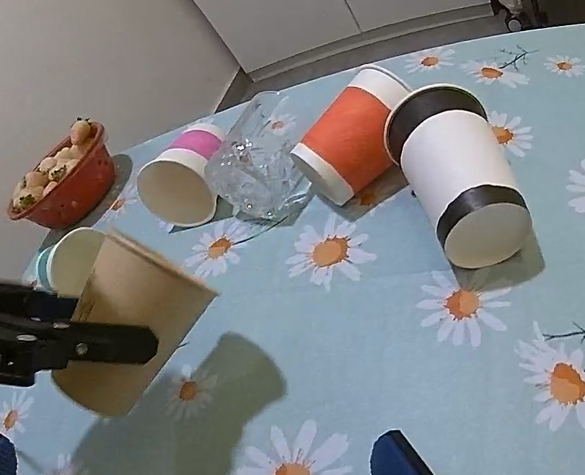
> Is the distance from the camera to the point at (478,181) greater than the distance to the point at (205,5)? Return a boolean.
false
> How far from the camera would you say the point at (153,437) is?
In this image, the depth of the point at (153,437) is roughly 260 mm.
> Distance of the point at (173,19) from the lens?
The camera is separated from the point at (173,19) by 1440 mm.
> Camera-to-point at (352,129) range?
In this image, the depth of the point at (352,129) is roughly 300 mm.
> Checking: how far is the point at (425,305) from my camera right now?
The range from the camera to the point at (425,305) is 247 mm.
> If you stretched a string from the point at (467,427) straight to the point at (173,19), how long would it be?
The direct distance between the point at (467,427) and the point at (173,19) works out to 1612 mm.
